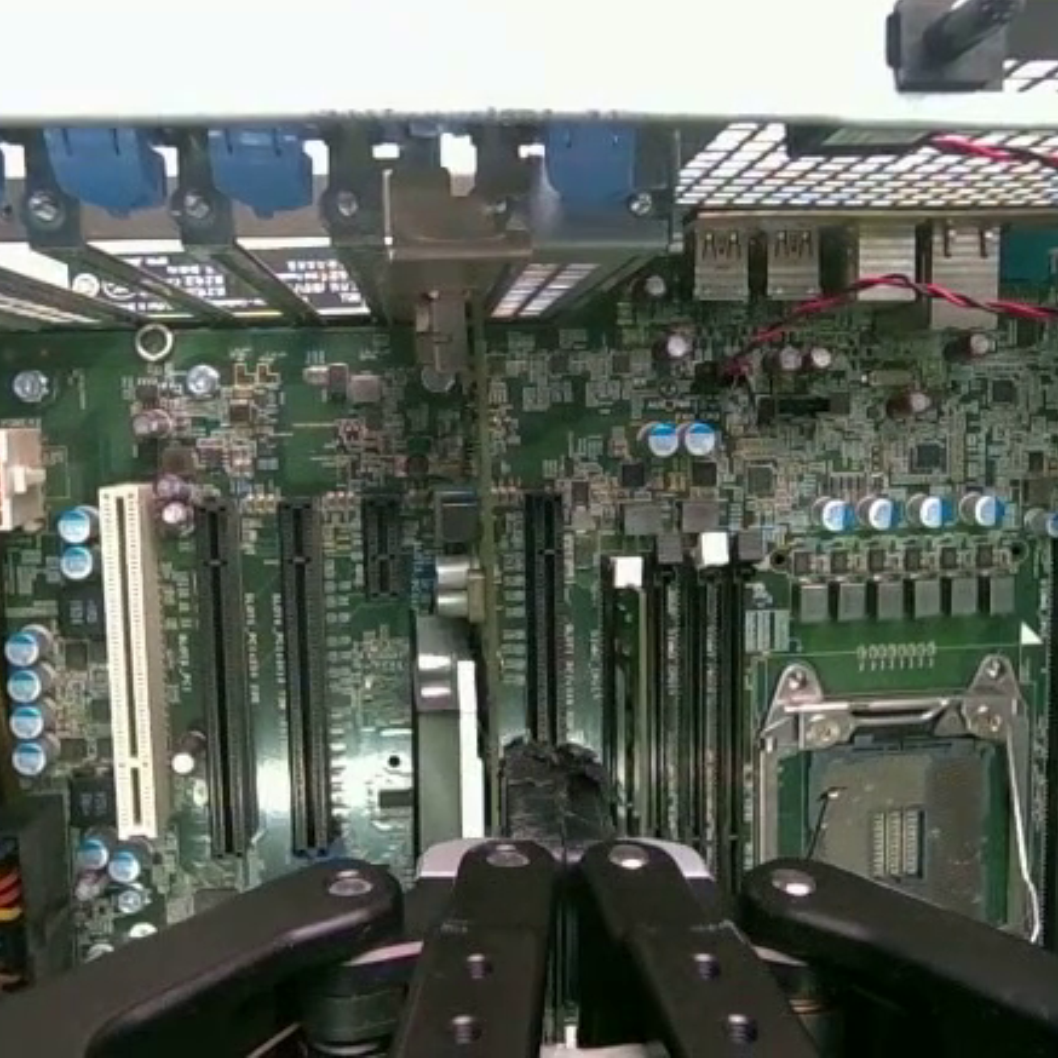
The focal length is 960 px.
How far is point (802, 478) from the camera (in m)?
0.250
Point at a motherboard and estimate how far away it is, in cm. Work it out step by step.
Location: (320, 575)
Endpoints: (8, 609), (1051, 588)
Size in the image = sqrt((1051 - 8)^2 + (609 - 588)^2) = 1043 px
Actual size ≈ 27.3 cm
Distance = focal length * actual size / size in the image = 960 * 27.3 / 1043 = 25.1 cm
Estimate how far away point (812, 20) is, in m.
0.093
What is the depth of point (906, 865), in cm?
25.8
